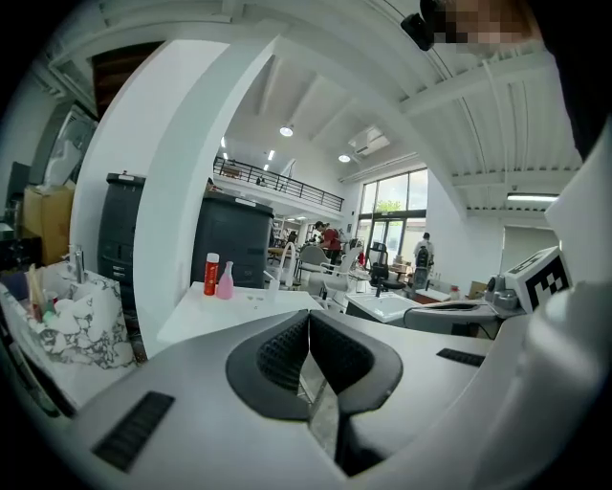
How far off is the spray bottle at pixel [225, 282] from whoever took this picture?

~66.8 cm

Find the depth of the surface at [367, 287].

~227.1 cm

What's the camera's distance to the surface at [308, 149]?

~560.1 cm

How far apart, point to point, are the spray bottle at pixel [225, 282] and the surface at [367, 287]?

~222.3 cm

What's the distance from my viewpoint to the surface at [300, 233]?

~653.6 cm

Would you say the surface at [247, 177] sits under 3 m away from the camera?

nope

